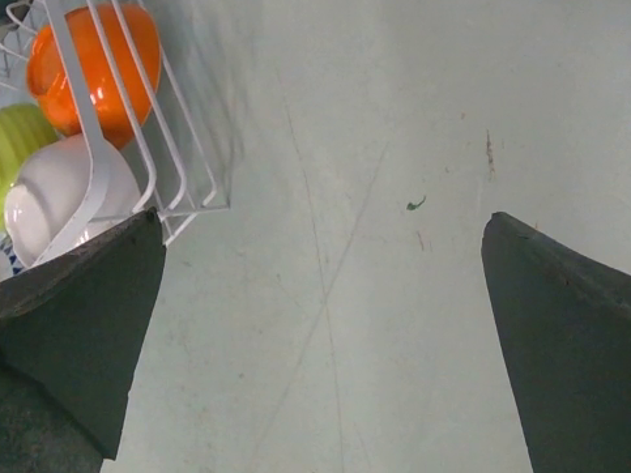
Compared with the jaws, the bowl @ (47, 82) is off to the left.
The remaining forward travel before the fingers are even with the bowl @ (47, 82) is 210 mm.
